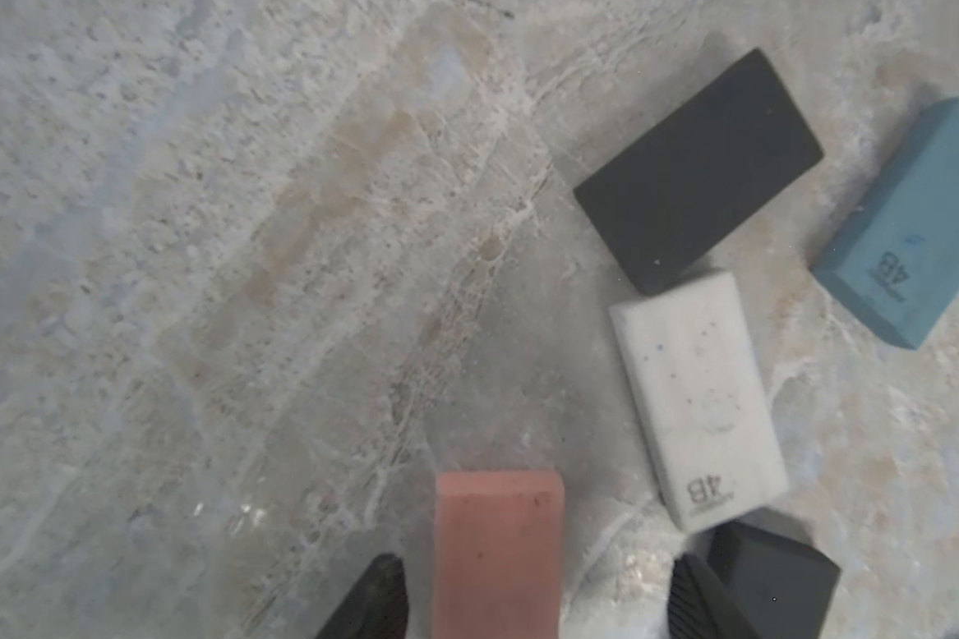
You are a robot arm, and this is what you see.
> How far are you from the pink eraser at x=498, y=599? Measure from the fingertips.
Close to 14 millimetres.
